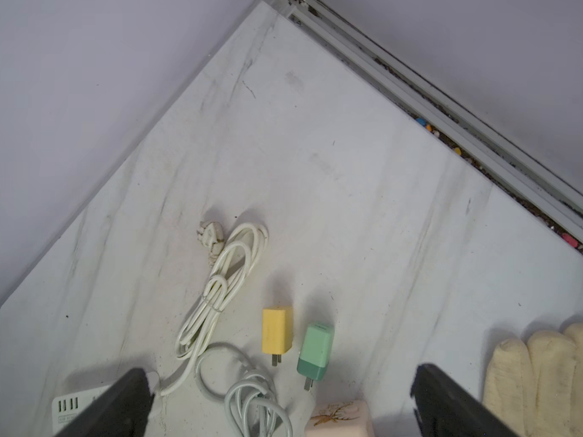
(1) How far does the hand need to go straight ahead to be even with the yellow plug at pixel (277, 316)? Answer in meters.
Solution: 0.166
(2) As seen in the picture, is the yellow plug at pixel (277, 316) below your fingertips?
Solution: no
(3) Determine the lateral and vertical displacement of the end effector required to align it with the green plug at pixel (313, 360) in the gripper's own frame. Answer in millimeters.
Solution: 33 to the right / 155 down
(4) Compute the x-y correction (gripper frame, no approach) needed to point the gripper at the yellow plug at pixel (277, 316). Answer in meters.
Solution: 0.004 to the left / 0.130 down
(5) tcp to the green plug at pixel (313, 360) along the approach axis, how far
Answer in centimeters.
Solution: 13.5
